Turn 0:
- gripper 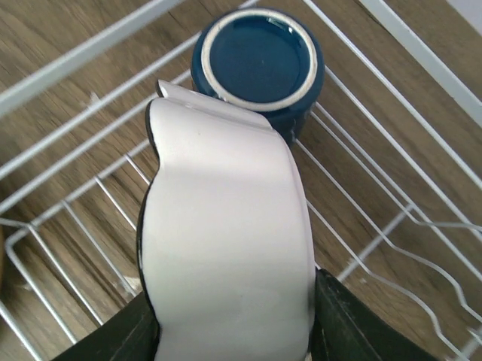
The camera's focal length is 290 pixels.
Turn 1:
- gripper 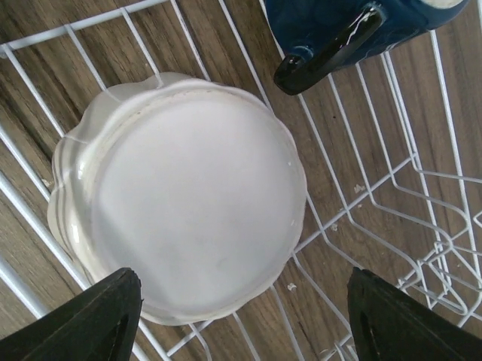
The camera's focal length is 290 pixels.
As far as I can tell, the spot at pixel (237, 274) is 14.8 centimetres from the camera.
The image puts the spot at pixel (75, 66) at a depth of 16.2 centimetres.
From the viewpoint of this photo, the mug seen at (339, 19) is 15.9 centimetres away.
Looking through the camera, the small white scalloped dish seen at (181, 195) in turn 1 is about 13.0 centimetres away.
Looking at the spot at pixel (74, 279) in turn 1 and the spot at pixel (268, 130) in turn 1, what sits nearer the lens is the spot at pixel (268, 130) in turn 1.
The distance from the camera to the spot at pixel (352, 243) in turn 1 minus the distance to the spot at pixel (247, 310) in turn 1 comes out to 4.7 centimetres.
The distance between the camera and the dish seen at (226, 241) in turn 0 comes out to 7.4 centimetres.
